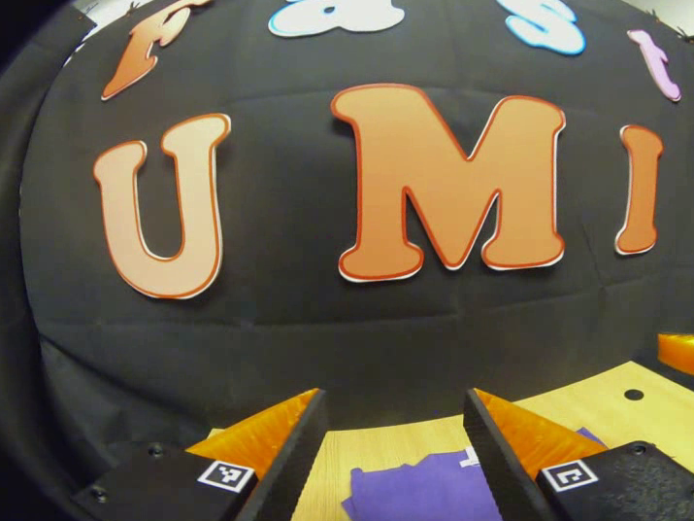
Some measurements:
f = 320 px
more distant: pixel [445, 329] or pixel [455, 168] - pixel [445, 329]
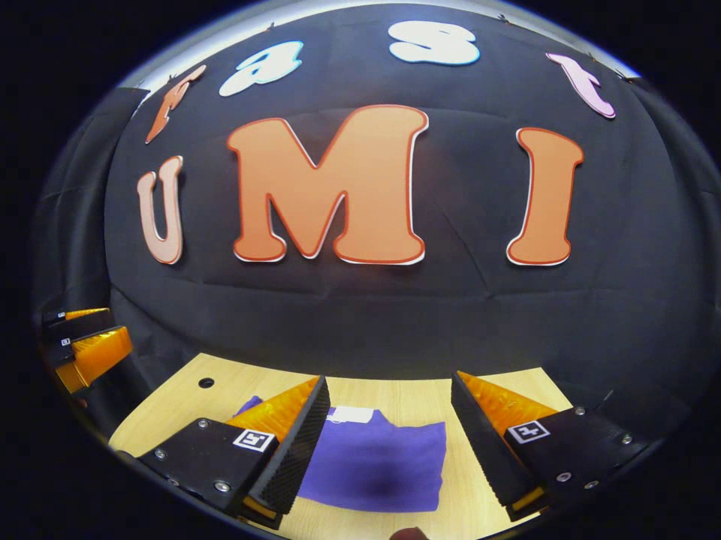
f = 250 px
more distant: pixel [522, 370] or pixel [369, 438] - pixel [522, 370]
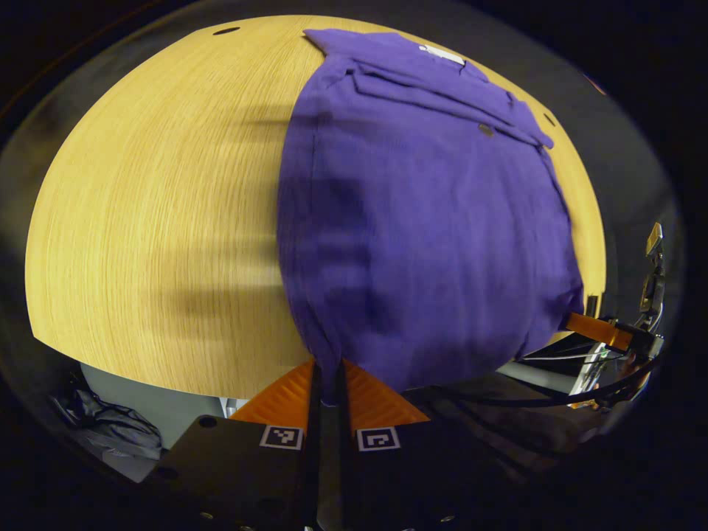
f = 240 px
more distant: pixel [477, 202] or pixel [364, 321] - pixel [477, 202]
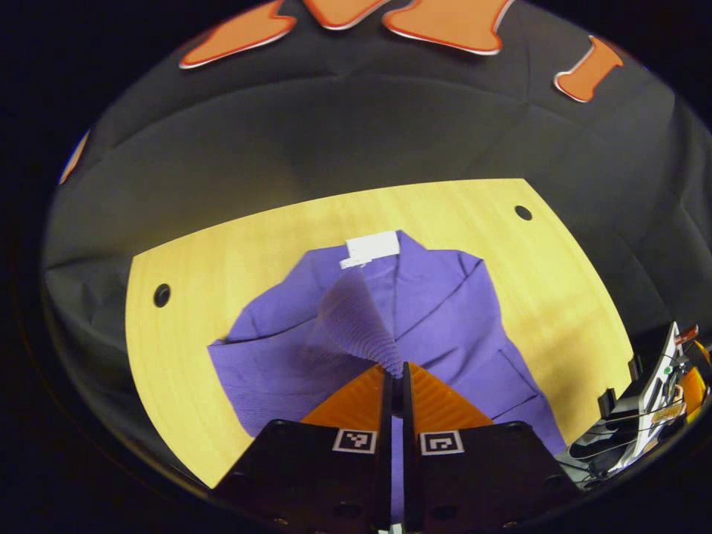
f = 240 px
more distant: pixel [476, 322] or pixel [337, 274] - pixel [337, 274]
